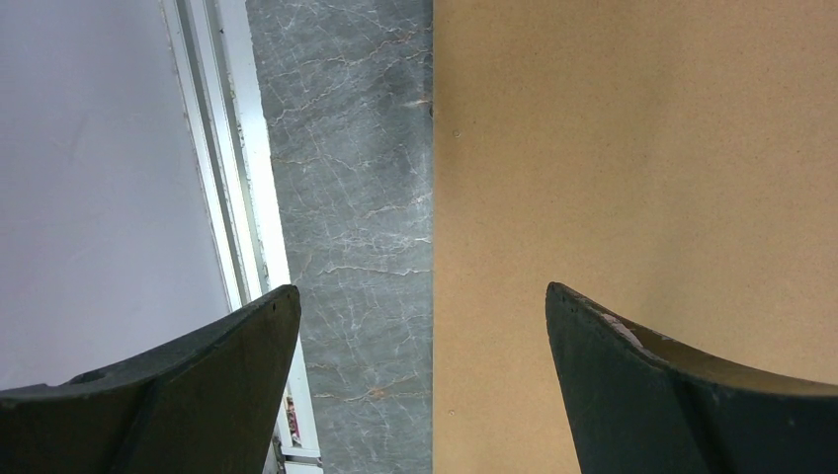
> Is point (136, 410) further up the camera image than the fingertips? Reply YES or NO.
NO.
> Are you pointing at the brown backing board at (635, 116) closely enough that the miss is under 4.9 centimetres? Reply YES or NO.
NO.
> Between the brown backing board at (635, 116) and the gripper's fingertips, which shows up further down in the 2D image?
The gripper's fingertips.
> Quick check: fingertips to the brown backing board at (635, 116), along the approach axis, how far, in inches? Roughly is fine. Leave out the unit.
4
